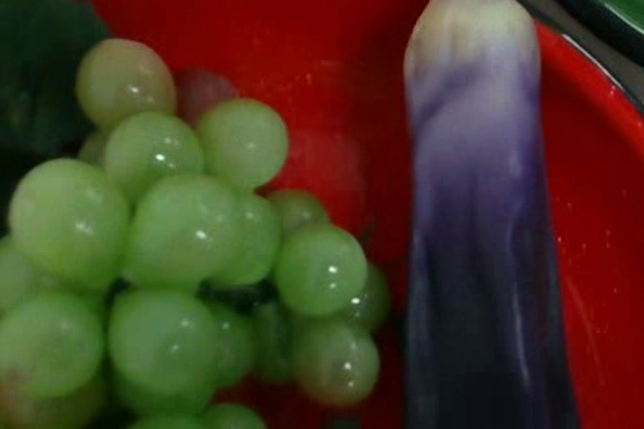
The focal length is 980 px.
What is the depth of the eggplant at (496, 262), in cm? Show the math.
Actual span ≈ 3.3 cm
Endpoints: (410, 272), (555, 256)
Span in pixels = √((555 − 410)² + (272 − 256)²) = 146 px
Distance = focal length × actual span ÷ span in pixels = 980 × 3.3 ÷ 146 = 22.2 cm
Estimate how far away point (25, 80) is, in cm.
21.8
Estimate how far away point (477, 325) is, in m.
0.21
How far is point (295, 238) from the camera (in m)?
0.22
